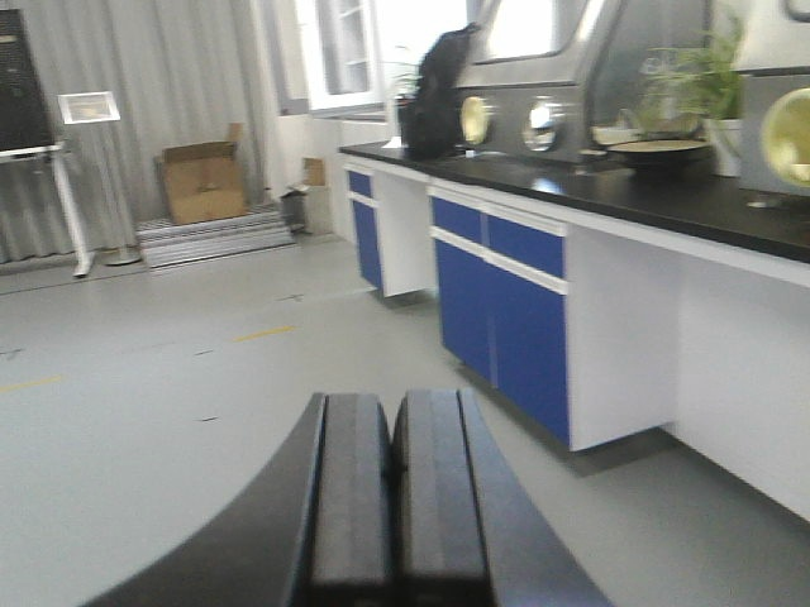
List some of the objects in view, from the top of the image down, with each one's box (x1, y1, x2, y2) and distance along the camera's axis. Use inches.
1. green potted plant: [648, 8, 744, 176]; 56.8 in
2. black bag: [404, 23, 480, 159]; 87.2 in
3. black pan: [608, 139, 711, 169]; 55.8 in
4. blue and white cabinet: [346, 161, 435, 297]; 111.1 in
5. blue and white cabinet: [430, 188, 572, 445]; 70.3 in

